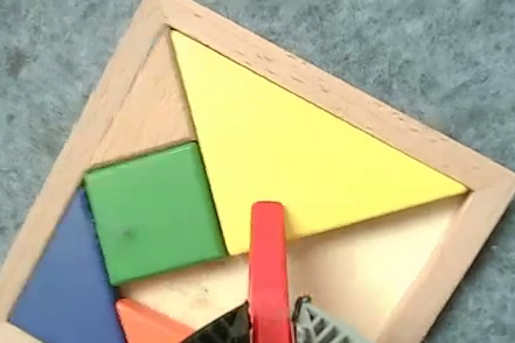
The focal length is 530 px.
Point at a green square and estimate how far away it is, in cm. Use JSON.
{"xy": [154, 210], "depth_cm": 15.3}
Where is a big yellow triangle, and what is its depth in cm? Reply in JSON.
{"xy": [293, 151], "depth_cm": 14.8}
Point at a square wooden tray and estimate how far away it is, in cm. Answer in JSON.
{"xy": [375, 118], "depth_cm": 14.5}
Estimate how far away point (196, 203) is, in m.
0.151
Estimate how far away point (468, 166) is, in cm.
14.4
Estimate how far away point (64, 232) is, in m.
0.157
